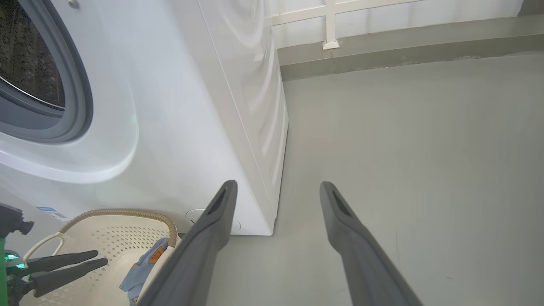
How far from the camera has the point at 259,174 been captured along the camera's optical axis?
0.337 meters

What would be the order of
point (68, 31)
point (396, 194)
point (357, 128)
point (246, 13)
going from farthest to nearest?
point (357, 128)
point (396, 194)
point (246, 13)
point (68, 31)

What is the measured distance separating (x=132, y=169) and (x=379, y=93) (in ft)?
2.408

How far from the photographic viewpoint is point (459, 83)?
64.7cm

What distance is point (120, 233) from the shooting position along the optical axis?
44.0 centimetres

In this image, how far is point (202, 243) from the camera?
0.061 meters

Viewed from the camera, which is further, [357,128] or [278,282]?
[357,128]

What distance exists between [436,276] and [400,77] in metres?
0.670

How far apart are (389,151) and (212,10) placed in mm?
490

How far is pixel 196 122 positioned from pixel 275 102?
289 millimetres

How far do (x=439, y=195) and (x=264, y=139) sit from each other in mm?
363

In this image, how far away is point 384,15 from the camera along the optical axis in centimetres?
85.5

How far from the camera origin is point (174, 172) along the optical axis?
299 millimetres

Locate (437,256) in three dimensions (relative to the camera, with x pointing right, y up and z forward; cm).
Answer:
(27.5, -17.2, 33.2)

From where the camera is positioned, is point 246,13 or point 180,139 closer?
point 180,139

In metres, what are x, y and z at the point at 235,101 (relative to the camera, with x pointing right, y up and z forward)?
(-0.043, 0.062, 0.254)

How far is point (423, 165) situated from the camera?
46.1 cm

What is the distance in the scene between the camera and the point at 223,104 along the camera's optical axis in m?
0.229

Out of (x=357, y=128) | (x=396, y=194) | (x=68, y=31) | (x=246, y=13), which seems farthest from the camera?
(x=357, y=128)

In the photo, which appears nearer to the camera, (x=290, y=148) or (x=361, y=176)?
(x=361, y=176)

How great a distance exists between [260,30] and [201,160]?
274mm

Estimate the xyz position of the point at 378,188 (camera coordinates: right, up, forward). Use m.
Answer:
(0.235, -0.078, 0.448)

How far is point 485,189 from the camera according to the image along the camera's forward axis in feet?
1.277
